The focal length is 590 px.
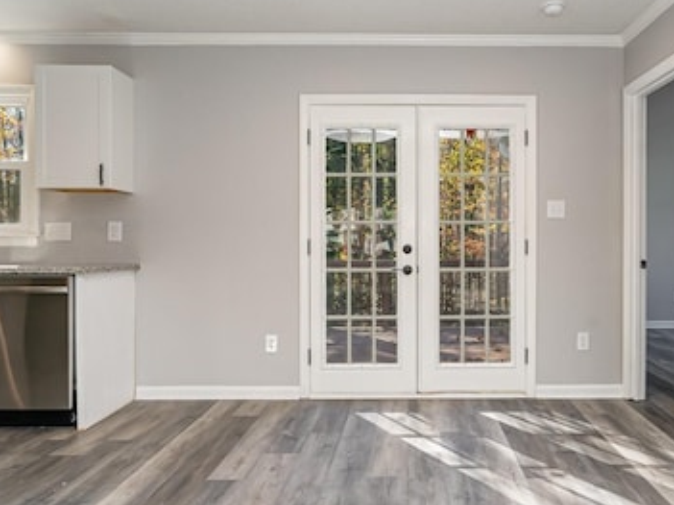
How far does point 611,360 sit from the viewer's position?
380 cm

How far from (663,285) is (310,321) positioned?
15.8 ft

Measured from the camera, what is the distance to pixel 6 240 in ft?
14.3

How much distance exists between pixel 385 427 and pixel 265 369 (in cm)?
107

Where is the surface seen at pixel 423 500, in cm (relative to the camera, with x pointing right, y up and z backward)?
(36, -102, -241)

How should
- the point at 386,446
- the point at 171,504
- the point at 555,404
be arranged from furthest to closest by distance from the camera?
the point at 555,404
the point at 386,446
the point at 171,504

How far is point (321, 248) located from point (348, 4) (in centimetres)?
156

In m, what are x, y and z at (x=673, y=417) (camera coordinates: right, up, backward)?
(2.03, -1.00, -3.32)

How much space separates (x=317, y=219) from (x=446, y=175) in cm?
93

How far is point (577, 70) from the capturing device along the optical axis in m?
3.79

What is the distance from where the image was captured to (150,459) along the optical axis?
3073 mm

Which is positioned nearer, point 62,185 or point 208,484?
point 208,484

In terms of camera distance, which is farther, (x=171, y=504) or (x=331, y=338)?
(x=331, y=338)

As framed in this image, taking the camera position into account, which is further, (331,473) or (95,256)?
(95,256)

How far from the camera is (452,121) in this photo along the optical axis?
3925mm

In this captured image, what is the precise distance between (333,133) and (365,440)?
2.03 metres

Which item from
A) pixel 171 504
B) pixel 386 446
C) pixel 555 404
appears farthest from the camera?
pixel 555 404

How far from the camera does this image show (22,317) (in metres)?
3.61

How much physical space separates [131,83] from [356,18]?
1.60 m

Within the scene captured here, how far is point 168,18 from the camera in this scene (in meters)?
3.83

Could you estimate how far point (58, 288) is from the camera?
3.57m

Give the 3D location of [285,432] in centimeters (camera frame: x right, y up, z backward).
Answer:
(-27, -101, -339)

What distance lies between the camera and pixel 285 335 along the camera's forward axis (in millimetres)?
4103
